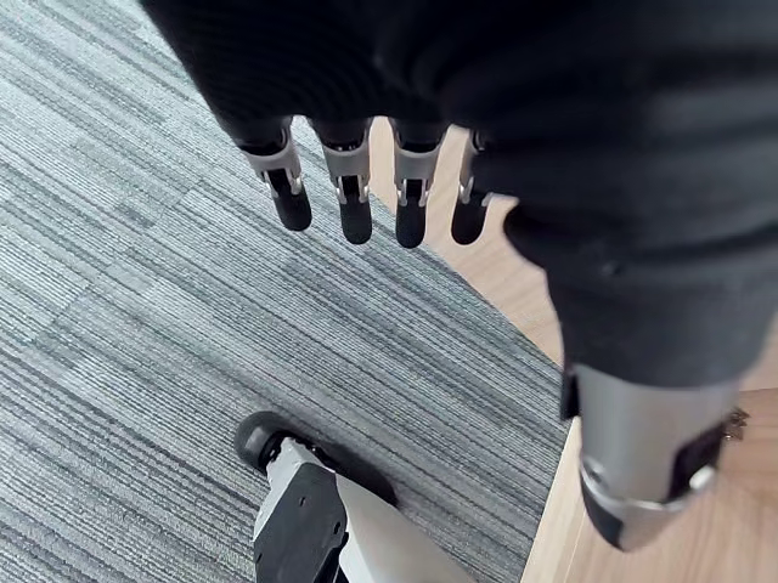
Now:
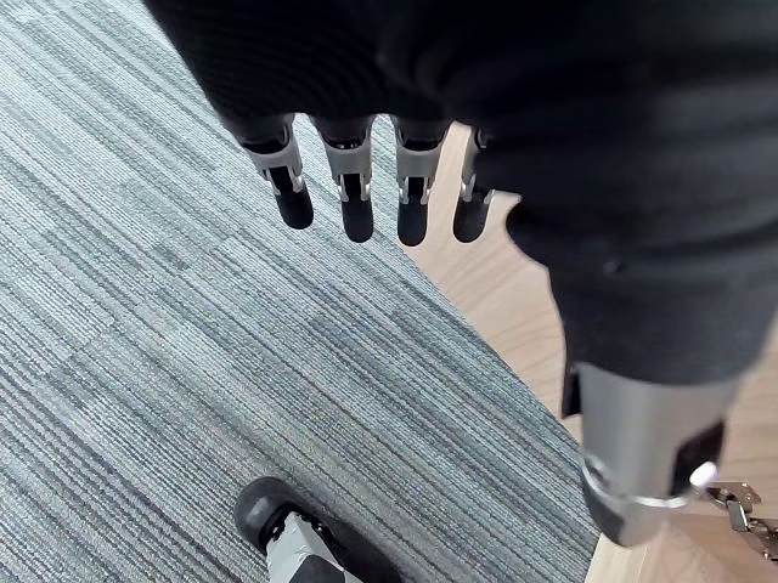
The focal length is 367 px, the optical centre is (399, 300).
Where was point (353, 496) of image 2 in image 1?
[343, 420]
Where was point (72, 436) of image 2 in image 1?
[69, 394]
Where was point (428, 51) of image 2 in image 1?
on the gripper
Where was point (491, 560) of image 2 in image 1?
[472, 461]
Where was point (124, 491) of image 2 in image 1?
[128, 437]
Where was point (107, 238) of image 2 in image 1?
[66, 202]
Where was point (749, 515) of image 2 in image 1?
hidden
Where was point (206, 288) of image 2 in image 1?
[174, 244]
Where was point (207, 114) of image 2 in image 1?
[149, 62]
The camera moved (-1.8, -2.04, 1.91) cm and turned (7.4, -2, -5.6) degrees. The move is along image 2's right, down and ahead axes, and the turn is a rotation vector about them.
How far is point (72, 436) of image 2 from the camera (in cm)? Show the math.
In image 1: (69, 394)
Lens distortion: small
Corrected for the turn = (69, 394) rotated by (-7.4, 2, 5.6) degrees = (70, 410)
Disparity in y = 410 - 436 = -26 px
Pixels from centre = 410 - 300 = 110 px
Depth = (focal length · move down - pixels from centre · move ahead) / disparity = (367 · (-2.04) - 110 · 1.91) / (-26) = (-748.68 - 210.1) / (-26) = -958.78 / (-26) = 36.9 cm
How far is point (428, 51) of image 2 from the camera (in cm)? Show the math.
In image 1: it moves with the camera, so can't triangulate
Estimated depth ≈ 5.0 cm
